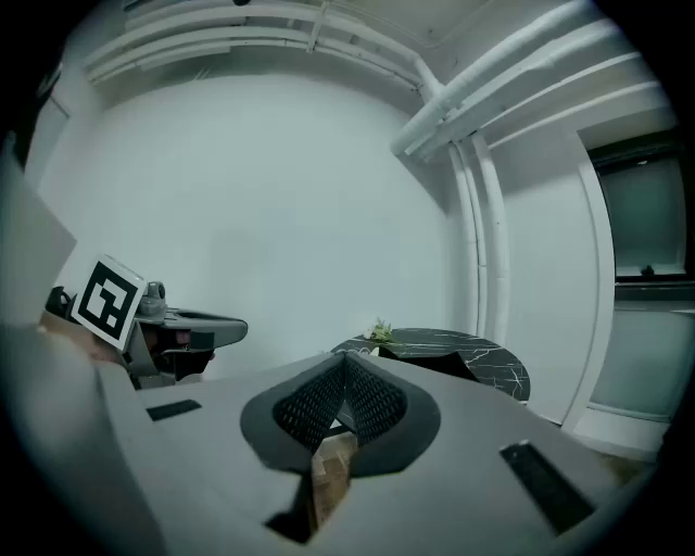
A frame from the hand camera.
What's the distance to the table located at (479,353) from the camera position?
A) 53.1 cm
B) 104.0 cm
A) 53.1 cm
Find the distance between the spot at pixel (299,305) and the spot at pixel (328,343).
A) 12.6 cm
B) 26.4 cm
B) 26.4 cm
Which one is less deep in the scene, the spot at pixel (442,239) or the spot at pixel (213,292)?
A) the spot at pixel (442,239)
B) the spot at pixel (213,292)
B) the spot at pixel (213,292)
